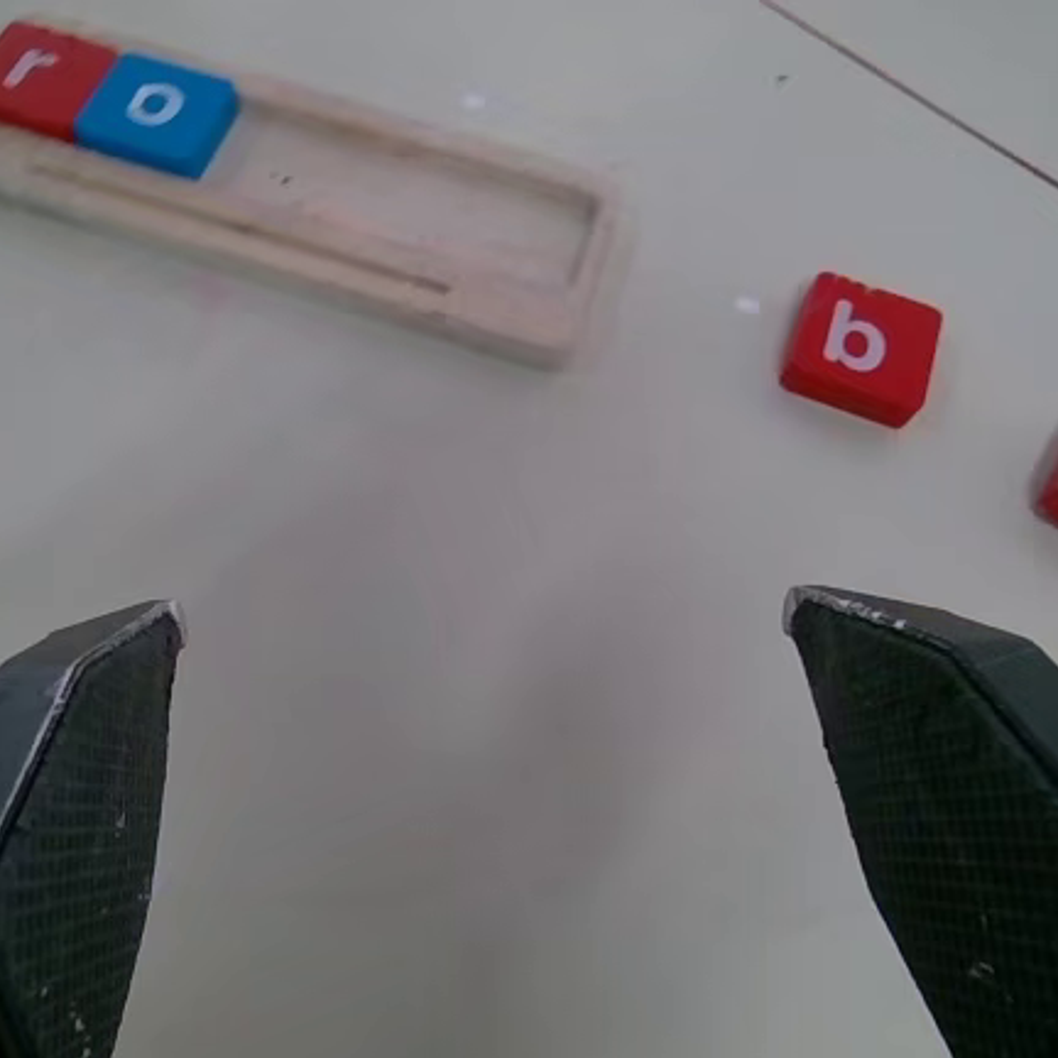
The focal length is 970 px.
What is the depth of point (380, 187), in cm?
25.1
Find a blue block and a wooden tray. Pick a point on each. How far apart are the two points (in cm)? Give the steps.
Blue block: at (165, 116), depth ~ 24.1 cm
Wooden tray: at (468, 238), depth ~ 24.3 cm
Offset across the image ~ 8.2 cm
Depth offset = 24.3 - 24.1 = 0.2 cm
Distance = sqrt(offset across the image**2 + depth offset**2) = sqrt(8.2**2 + 0.2**2) = 8.2 cm
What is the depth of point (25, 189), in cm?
24.1
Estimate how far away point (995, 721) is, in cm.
6.8
